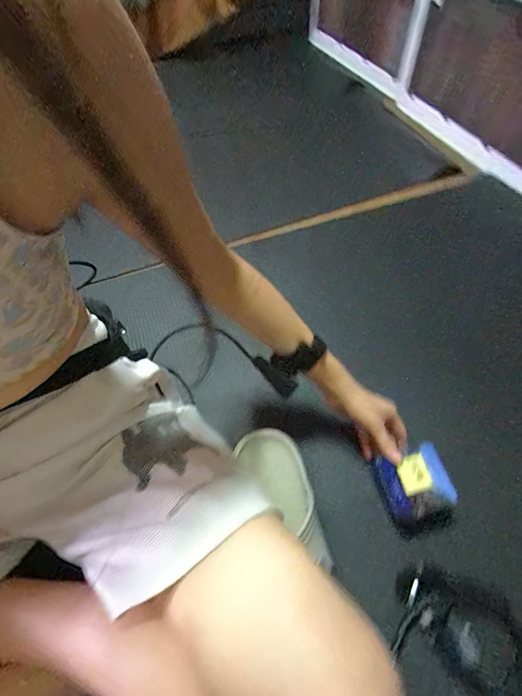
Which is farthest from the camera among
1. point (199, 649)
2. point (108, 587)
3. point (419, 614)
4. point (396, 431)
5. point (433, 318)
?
point (433, 318)

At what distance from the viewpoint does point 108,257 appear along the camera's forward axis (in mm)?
491

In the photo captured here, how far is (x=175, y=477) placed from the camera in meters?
0.351

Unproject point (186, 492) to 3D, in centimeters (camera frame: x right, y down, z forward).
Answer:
(-7.1, 13.9, 33.3)

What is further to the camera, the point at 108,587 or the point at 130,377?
the point at 130,377

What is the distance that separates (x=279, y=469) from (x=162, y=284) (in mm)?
308

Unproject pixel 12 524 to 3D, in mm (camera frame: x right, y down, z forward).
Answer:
(-275, 195, 384)

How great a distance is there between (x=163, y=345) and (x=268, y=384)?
0.570ft

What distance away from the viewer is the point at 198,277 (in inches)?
17.88

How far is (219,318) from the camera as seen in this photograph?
1.599 feet

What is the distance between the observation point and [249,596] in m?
0.273

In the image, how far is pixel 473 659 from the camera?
1.274 ft

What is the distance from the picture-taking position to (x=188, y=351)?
53.4 centimetres

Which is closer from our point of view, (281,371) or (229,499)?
(229,499)

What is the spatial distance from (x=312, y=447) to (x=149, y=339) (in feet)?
1.000

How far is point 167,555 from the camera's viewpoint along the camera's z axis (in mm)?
310

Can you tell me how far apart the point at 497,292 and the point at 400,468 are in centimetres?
63.7

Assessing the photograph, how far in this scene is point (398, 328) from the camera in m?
1.007

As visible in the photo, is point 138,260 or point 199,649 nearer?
point 199,649

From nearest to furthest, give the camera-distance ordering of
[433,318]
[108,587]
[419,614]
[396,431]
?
[108,587]
[419,614]
[396,431]
[433,318]

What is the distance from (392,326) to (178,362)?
2.282ft

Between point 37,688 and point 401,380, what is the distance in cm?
97.6

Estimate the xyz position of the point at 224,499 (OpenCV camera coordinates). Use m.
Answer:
(-0.034, 0.141, 0.324)
